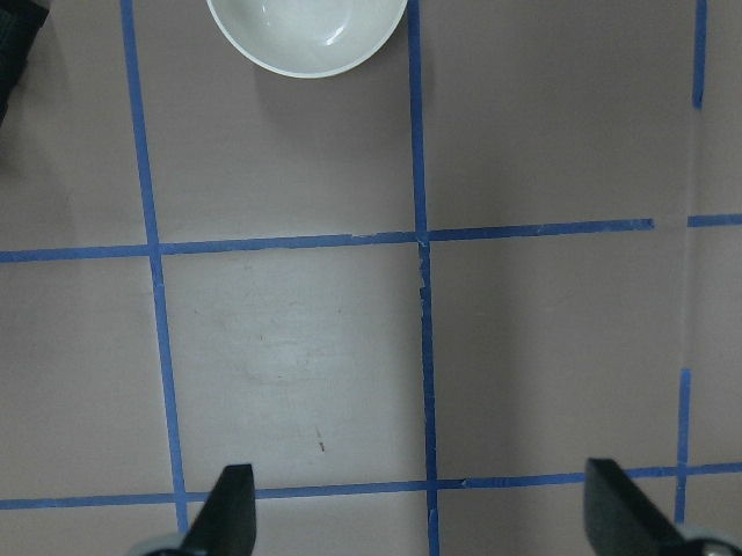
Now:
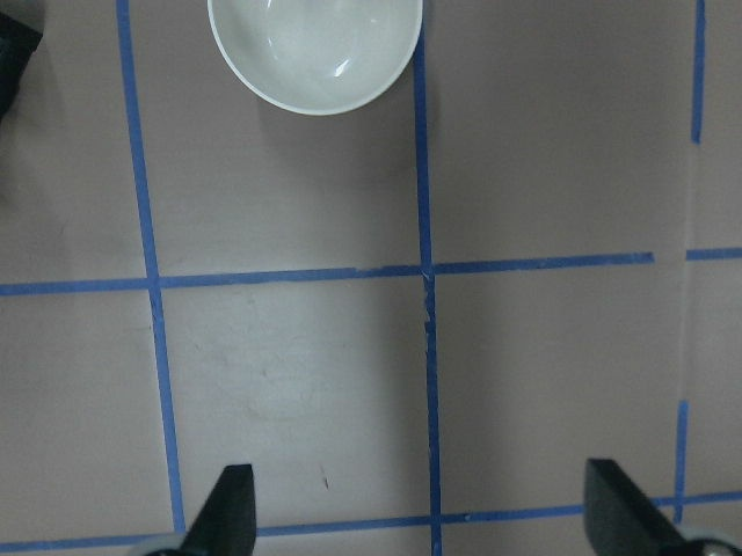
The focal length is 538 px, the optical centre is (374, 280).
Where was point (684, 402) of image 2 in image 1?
[686, 370]
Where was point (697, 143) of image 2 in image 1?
[698, 107]
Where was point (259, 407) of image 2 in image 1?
[257, 371]
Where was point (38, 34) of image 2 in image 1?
[44, 9]
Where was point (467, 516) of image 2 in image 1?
[464, 481]
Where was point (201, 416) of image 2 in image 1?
[201, 380]
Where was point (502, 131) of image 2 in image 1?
[496, 96]
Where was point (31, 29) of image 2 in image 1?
[37, 5]
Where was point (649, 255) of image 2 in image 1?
[649, 221]
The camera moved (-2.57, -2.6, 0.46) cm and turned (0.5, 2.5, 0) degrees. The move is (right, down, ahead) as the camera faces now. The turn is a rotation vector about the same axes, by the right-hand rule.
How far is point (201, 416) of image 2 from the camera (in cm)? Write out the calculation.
Same point in image 1: (201, 380)
Lens distortion: small
With the camera's turn undone = (201, 380) rotated by (-0.5, -2.5, 0) degrees = (174, 386)
Parallax in y = 386 - 416 = -30 px
Pixels from centre = 386 - 280 = 106 px
Depth = (focal length * move down - pixels from centre * move ahead) / parallax = (538 * (-2.6) - 106 * 0.46) / (-30) = (-1398.8 - 48.76) / (-30) = -1447.56 / (-30) = 48.3 cm
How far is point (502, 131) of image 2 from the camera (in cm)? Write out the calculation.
Same point in image 1: (496, 96)
Lens distortion: small
With the camera's turn undone = (496, 96) rotated by (-0.5, -2.5, 0) degrees = (471, 103)
Parallax in x = 471 - 502 = -31 px
Pixels from centre = 471 - 374 = 97 px
Depth = (focal length * move right - pixels from centre * move ahead) / parallax = (538 * (-2.57) - 97 * 0.46) / (-31) = (-1382.66 - 44.62) / (-31) = -1427.28 / (-31) = 46.0 cm
